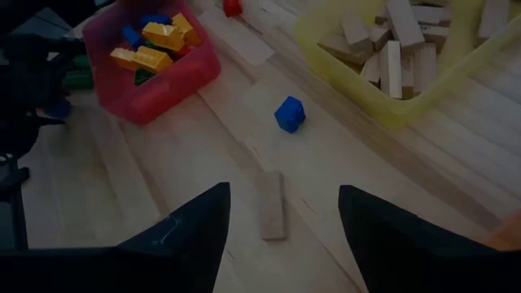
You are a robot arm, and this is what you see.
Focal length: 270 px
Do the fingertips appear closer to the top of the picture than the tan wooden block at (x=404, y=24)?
No
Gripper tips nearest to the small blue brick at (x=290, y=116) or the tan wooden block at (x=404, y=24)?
The small blue brick
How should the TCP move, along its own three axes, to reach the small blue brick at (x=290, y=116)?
Right 2.2 cm, down 2.1 cm, forward 21.5 cm
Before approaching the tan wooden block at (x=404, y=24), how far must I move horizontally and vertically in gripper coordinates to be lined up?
Right 15.7 cm, up 8.3 cm
